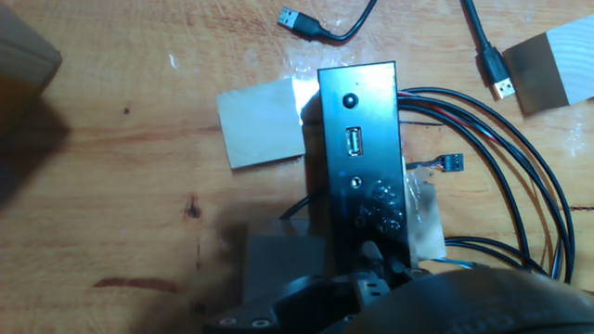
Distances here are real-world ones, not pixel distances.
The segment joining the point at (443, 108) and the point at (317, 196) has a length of 4.4 in.
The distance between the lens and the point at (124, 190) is 12.1 in.
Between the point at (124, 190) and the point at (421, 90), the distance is 9.0 in.
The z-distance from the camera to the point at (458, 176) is 12.4 in.
